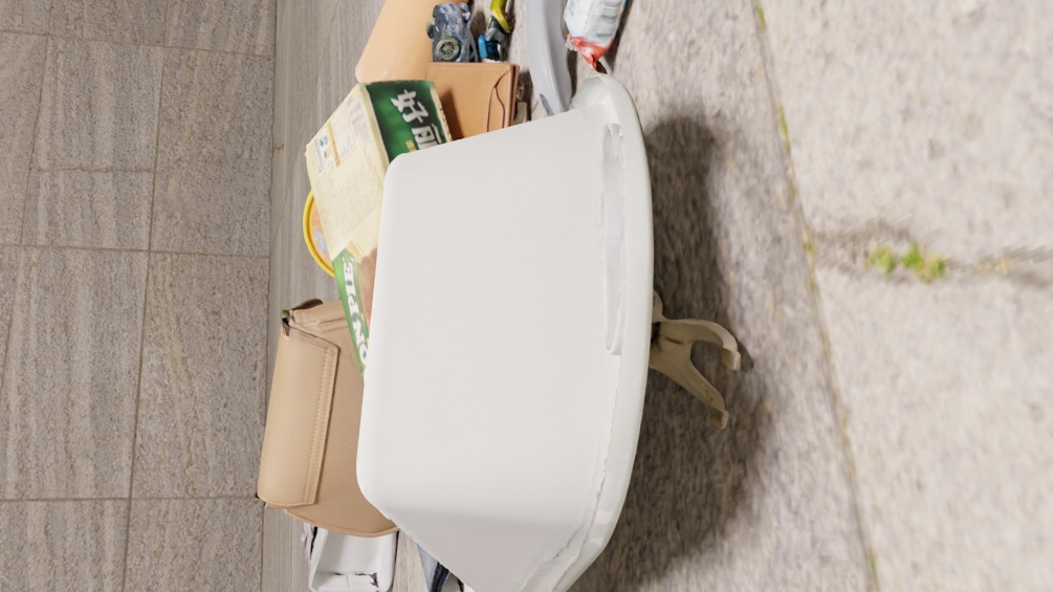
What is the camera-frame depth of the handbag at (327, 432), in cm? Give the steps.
Edges: (307, 300), (362, 537)
True size across the view ≈ 20.5 cm
Size in the image = √((362 - 307)² + (537 - 300)²) = 243 px
Focal length ≈ 960 px
Distance = focal length · true size / size in the image = 960 · 20.5 / 243 = 81.0 cm
